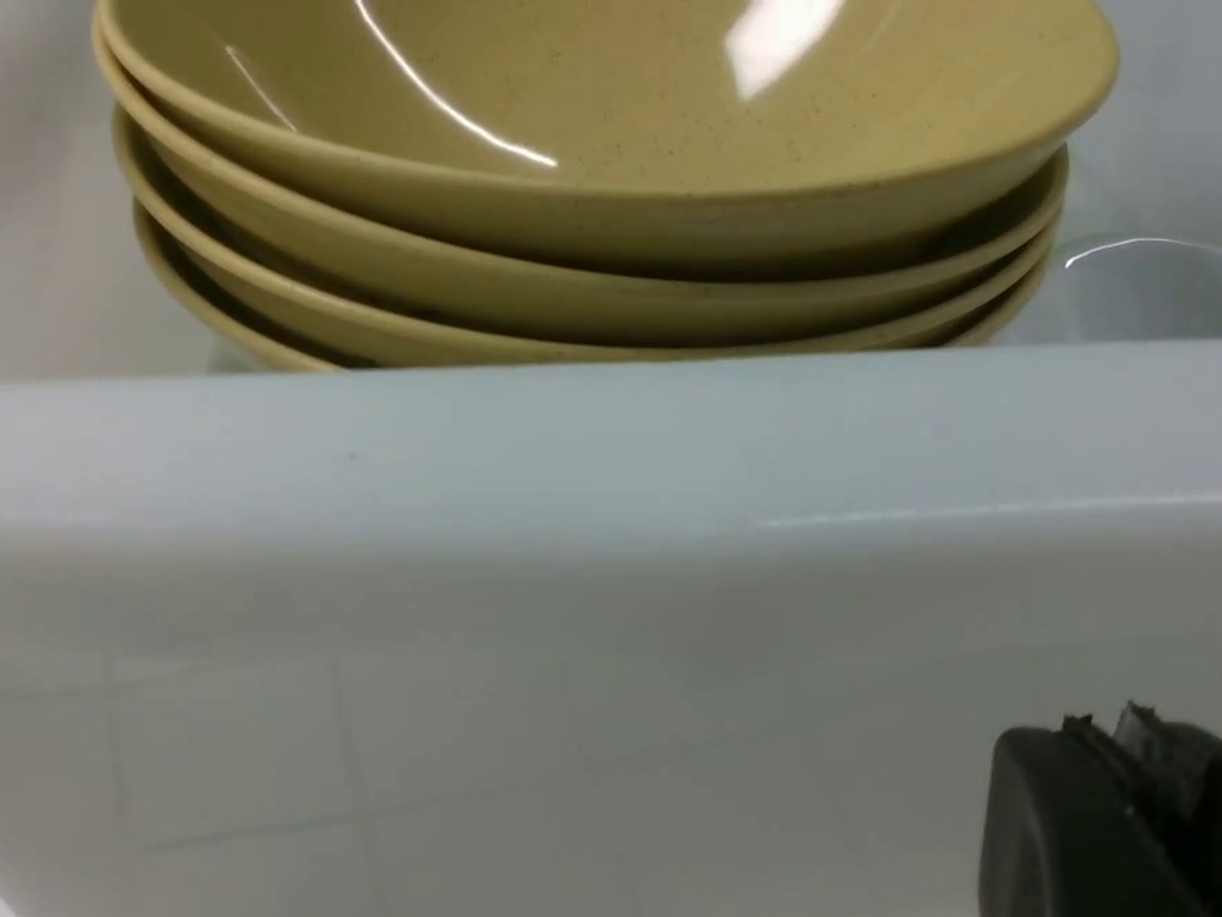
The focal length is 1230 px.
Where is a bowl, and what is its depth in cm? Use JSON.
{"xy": [659, 138], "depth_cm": 36.6}
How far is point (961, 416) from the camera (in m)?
0.127
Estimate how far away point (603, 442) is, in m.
0.123
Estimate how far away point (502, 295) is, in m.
0.210
